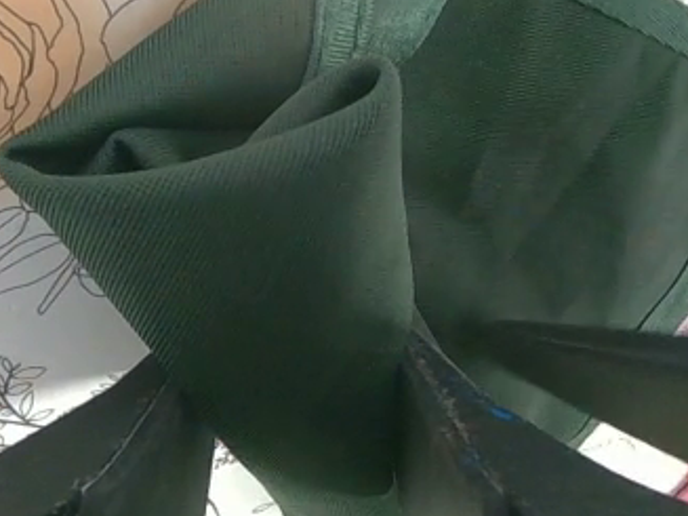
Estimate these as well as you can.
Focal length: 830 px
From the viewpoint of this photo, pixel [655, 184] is 8 inches away.
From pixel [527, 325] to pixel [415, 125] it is 2 inches.
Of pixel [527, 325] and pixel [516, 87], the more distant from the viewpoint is pixel [527, 325].
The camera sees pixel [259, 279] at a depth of 4 inches.
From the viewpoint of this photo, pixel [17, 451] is 3 inches away.
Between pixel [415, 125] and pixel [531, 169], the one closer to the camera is pixel [415, 125].
